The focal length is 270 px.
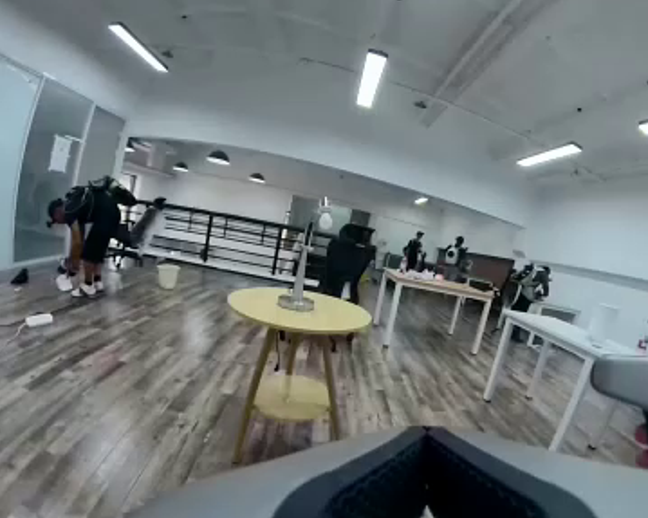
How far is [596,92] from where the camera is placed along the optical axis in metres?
1.84

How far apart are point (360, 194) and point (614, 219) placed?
17.504ft

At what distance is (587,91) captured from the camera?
6.271 feet

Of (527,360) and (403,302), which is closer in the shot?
(527,360)

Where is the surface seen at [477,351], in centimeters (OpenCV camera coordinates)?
(173.7, 108.3, 270.2)

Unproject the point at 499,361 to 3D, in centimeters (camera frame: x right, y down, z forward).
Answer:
(126.2, 77.3, 164.0)

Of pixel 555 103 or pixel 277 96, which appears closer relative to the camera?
pixel 555 103

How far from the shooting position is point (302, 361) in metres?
2.15

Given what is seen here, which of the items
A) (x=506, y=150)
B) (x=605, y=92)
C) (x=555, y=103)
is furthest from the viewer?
(x=506, y=150)

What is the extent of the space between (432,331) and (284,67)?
192.07 inches

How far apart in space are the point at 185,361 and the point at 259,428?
33.69 inches

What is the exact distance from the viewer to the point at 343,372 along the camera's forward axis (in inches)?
80.64

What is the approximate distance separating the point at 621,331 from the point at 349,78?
226.59 inches

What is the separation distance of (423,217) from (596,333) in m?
5.60

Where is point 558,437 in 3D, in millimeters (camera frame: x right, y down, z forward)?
(1256, 1035, 954)

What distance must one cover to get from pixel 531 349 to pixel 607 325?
252.8 centimetres

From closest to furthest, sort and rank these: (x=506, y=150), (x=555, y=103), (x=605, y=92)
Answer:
(x=605, y=92) < (x=555, y=103) < (x=506, y=150)

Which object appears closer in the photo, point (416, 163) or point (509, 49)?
point (509, 49)

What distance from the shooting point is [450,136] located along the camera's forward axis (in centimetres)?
443.0

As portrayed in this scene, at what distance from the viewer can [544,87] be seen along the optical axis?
7.599ft

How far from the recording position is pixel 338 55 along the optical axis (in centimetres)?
368.3

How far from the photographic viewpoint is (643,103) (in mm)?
1436

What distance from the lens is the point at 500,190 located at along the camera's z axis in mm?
4448
